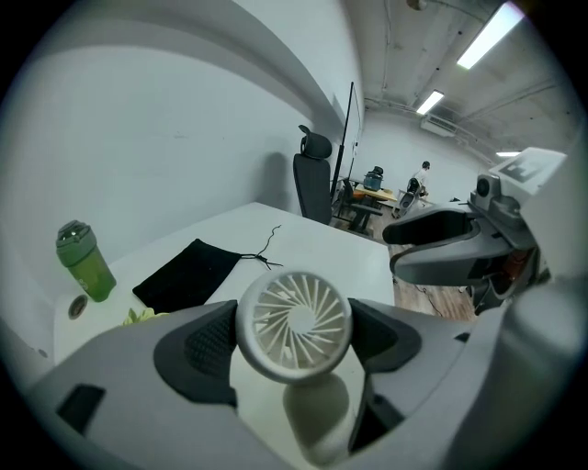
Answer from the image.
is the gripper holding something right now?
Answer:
Yes, a round white object.
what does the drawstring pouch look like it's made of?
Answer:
It looks like soft black fabric.
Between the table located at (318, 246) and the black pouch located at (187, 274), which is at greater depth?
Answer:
The table
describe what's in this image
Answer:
A wrist camera view of a gripper holding a round white object with radial slats over a white table with a green shaker bottle and a black drawstring pouch, with chairs, a desk and a person in the room behind.
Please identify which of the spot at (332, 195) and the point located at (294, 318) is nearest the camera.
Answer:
The point located at (294, 318)
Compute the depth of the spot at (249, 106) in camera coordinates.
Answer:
48.3 cm
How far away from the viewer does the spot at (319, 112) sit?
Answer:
108.5 cm
